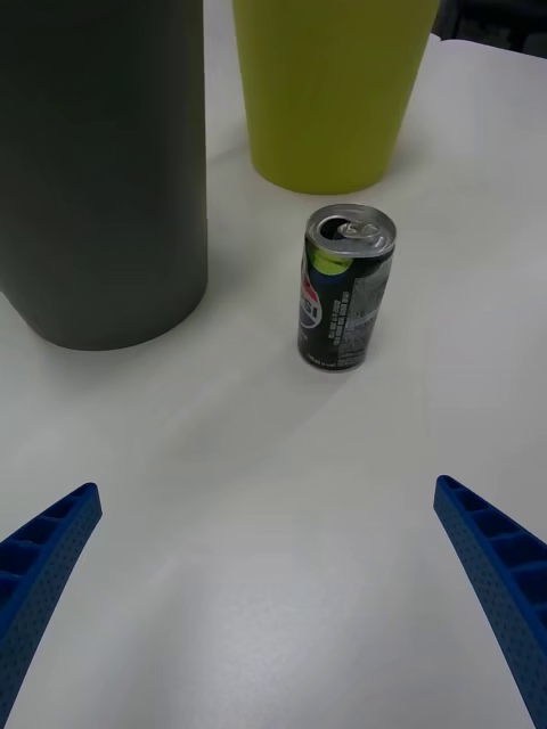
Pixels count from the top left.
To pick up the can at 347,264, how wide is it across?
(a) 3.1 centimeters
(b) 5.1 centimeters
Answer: b
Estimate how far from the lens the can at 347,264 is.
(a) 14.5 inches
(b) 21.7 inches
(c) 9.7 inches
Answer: c
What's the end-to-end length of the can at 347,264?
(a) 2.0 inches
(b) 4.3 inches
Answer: b
